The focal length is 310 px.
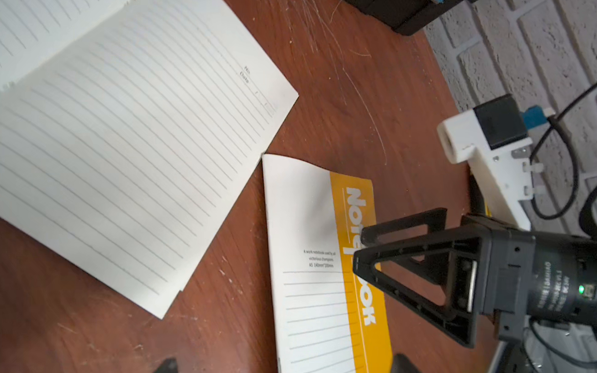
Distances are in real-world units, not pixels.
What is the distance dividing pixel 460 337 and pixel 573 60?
48.3cm

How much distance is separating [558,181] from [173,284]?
600mm

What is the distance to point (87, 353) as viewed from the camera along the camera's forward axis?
0.16m

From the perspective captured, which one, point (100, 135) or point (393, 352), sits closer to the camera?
point (100, 135)

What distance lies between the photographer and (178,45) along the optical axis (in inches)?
9.01

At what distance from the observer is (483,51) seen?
52.8cm

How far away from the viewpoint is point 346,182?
0.31m

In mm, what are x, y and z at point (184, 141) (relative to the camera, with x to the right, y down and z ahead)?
(-81, -29, 215)

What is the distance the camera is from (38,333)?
14.8 centimetres

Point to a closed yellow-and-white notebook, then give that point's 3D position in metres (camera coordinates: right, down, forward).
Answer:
(321, 328), at (0.018, 0.108, 0.247)

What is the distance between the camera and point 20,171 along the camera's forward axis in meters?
0.16

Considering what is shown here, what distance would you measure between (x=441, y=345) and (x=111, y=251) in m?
0.33

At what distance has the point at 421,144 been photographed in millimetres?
423

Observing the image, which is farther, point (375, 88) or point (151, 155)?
point (375, 88)

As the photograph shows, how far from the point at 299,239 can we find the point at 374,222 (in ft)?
0.33

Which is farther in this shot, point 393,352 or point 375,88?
point 375,88

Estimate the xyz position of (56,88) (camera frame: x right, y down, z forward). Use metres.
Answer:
(-0.141, -0.053, 0.175)

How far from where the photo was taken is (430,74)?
49.4 centimetres
